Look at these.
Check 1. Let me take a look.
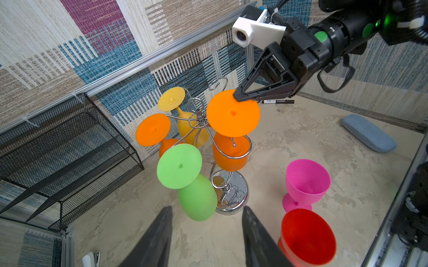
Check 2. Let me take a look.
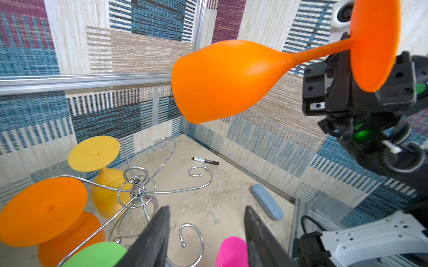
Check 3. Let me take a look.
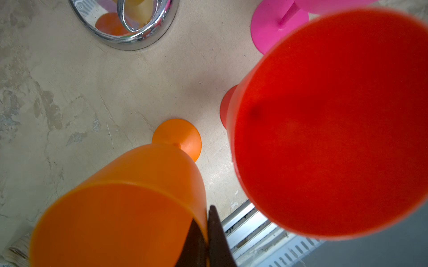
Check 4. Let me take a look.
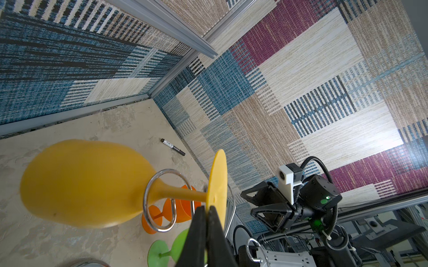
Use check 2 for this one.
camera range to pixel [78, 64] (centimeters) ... 44
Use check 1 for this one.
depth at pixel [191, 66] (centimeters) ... 72
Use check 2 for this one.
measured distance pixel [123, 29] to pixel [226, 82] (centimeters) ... 53
